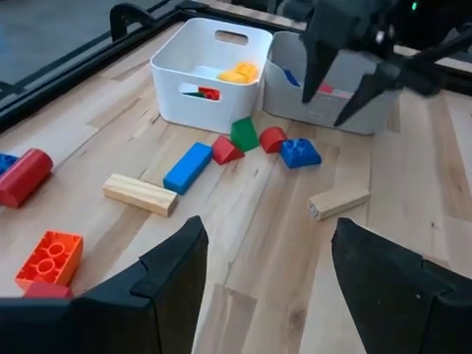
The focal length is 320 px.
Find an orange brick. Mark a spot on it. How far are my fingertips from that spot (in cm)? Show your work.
Where the fingertips would meet: at (268, 235), depth ≈ 11.0 cm
Orange brick: at (51, 265), depth ≈ 26.2 cm
Forward = object depth − fingertip depth = 26.2 − 11.0 = 15.2 cm
Right of the fingertips ≈ -16.6 cm
Down from the fingertips ≈ 5.1 cm
Distance = √(forward² + right² + down²) = √(15.2² + (-16.6)² + 5.1²) = 23.1 cm
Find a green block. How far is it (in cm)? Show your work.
Position in the image: (243, 137)
Opposite edges: (238, 121), (248, 150)
Size in pixels = √((248 − 238)² + (150 − 121)²) = 31 px
Actual size ≈ 4.0 cm
Distance = focal length × actual size ÷ size in pixels = 320 × 4.0 ÷ 31 = 41.3 cm
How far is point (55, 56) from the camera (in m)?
2.404
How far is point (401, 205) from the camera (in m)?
0.385
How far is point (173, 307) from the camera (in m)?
0.068
